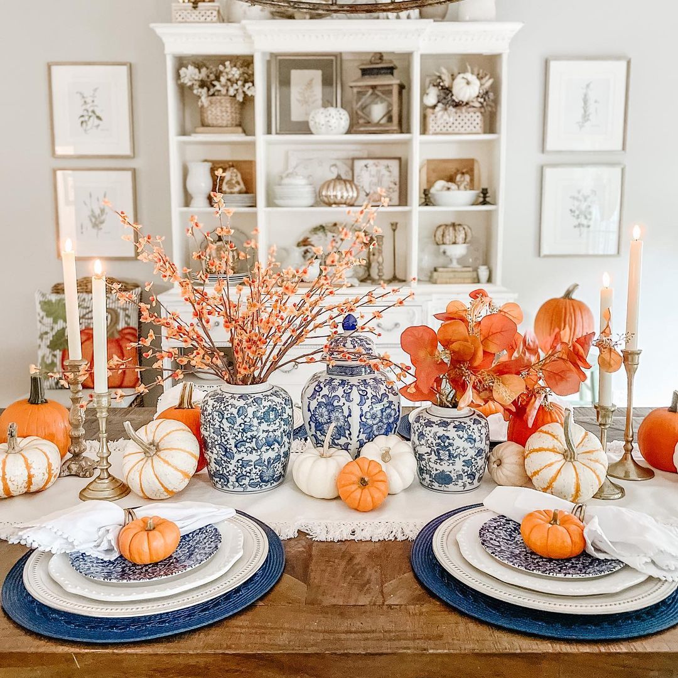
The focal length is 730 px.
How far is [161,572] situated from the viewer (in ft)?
3.21

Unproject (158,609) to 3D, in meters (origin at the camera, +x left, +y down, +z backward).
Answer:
(0.23, 0.34, -0.92)

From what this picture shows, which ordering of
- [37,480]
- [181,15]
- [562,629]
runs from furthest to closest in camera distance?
[181,15], [37,480], [562,629]

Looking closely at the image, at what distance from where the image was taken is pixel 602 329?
51.4 inches

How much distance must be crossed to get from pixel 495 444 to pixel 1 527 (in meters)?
0.98

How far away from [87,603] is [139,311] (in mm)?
2623

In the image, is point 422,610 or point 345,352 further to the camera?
point 345,352

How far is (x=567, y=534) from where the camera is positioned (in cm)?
101

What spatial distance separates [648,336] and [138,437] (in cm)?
311

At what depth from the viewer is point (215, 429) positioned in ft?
4.28

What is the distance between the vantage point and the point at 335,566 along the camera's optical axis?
3.54ft

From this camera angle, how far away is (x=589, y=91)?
351 cm

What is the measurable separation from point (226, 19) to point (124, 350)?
1.57 metres

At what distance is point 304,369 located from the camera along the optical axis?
3277 millimetres

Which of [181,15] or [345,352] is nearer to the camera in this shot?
[345,352]

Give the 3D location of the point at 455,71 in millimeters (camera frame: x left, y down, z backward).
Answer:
(-548, -1259, -3447)

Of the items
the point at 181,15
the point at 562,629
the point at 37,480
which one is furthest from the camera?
the point at 181,15

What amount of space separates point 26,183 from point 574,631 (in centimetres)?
341

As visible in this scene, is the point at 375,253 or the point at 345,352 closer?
the point at 345,352

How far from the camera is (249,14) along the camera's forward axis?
10.4 feet

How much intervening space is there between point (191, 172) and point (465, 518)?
2.62 m

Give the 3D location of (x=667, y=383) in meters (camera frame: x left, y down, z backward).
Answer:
(-1.68, 0.23, -3.75)

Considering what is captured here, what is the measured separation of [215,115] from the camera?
335cm
